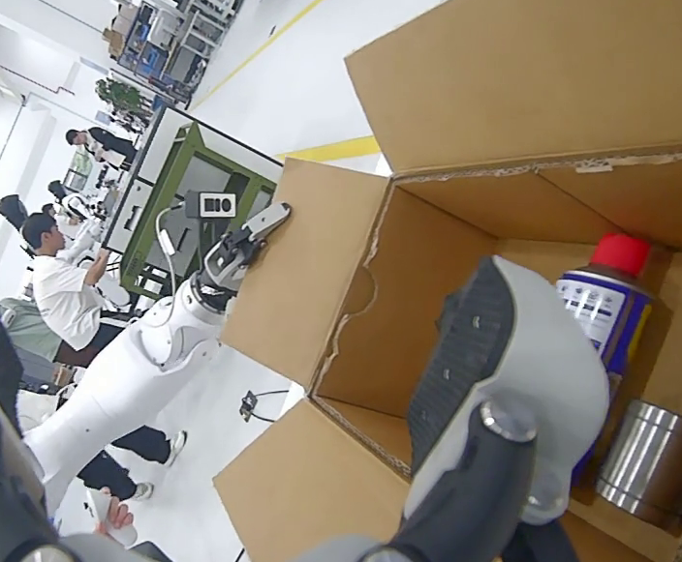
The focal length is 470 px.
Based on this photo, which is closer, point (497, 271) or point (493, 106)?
point (497, 271)

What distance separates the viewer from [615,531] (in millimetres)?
329

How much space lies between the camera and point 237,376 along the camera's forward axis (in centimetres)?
230.8

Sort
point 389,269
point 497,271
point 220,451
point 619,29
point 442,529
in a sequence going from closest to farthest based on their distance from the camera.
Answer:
point 442,529, point 497,271, point 619,29, point 389,269, point 220,451

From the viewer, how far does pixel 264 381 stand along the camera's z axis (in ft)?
6.831

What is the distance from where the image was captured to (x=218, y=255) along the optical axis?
20.21 inches

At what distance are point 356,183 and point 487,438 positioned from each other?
0.381m

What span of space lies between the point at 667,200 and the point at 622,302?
0.074m

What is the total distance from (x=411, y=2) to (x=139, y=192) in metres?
1.667

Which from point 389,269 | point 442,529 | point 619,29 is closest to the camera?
point 442,529

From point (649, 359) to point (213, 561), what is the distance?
200.6 centimetres

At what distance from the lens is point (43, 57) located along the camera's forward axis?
537.7 centimetres

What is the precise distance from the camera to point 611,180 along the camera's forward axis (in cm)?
29.4

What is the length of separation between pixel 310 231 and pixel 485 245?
0.535 feet

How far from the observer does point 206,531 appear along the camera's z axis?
199.4 centimetres

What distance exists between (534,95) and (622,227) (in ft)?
0.488

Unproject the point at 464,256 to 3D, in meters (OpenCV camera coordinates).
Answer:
(0.108, -0.022, 0.449)

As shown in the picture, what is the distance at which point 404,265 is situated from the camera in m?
0.426

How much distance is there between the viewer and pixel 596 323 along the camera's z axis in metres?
0.348

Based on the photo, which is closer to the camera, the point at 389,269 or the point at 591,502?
the point at 591,502

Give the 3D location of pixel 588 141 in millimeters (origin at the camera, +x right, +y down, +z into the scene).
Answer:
(135, -77, 279)

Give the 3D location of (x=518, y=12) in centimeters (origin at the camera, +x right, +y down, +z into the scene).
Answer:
(9.6, -14.6, 26.4)
